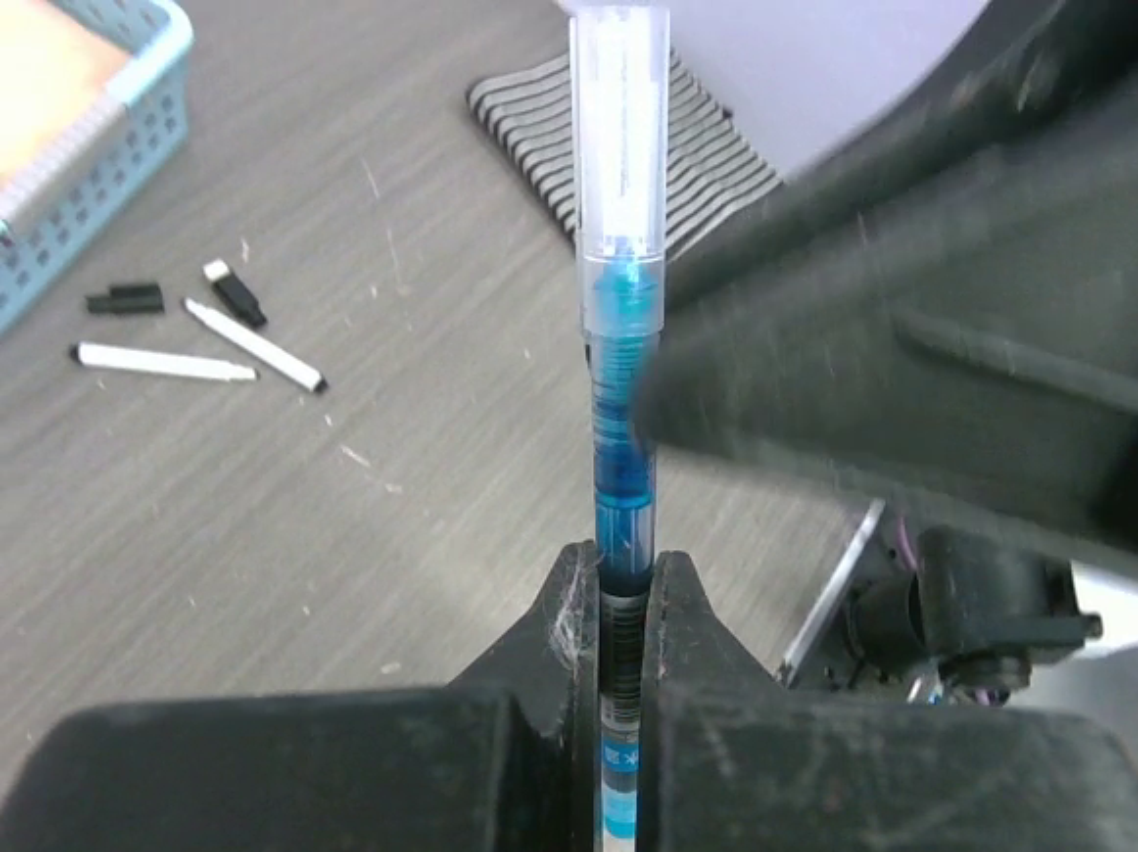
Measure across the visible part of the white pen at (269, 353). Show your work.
Real span ≈ 8.5 cm
Endpoints: (185, 301), (326, 389)
Span in the image = √((326 - 185)² + (389 - 301)²) = 166 px
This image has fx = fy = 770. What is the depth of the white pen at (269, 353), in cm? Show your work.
Distance = focal length × real span / span in the image = 770 × 8.5 / 166 = 39.4 cm
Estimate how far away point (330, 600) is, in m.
0.384
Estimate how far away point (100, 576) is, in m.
0.351
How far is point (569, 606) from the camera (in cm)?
10.7
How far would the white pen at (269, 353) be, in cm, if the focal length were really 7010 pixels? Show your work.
Distance = focal length × real span / span in the image = 7010 × 8.5 / 166 = 358.9 cm
